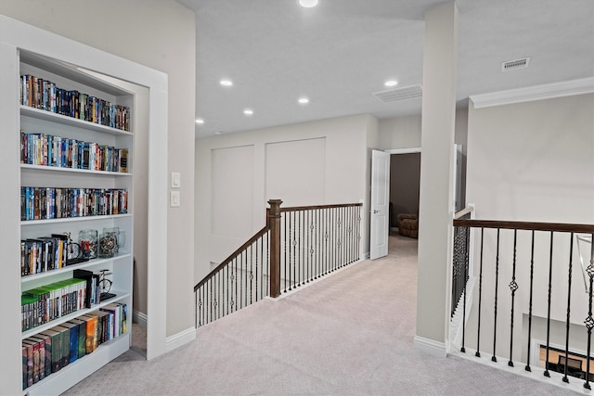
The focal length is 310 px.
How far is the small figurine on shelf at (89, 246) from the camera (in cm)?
207.1
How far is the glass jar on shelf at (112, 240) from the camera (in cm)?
220.3
